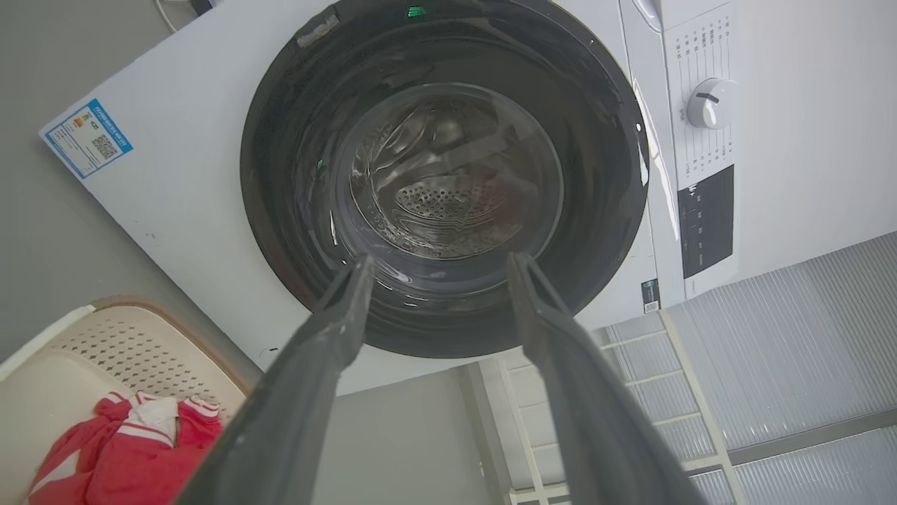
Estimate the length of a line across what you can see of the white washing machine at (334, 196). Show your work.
Actual size: about 90.5 cm
Opposite edges: (94, 196), (736, 196)
Apparent size = 736 - 94 = 642 px
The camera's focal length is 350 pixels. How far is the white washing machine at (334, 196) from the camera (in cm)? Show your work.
Distance = focal length * actual size / apparent size = 350 * 90.5 / 642 = 49.3 cm
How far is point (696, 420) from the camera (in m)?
1.554
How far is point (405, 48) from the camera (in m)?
0.355
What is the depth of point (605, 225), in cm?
44.1
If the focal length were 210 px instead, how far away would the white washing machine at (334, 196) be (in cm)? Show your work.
Distance = focal length * actual size / apparent size = 210 * 90.5 / 642 = 29.6 cm
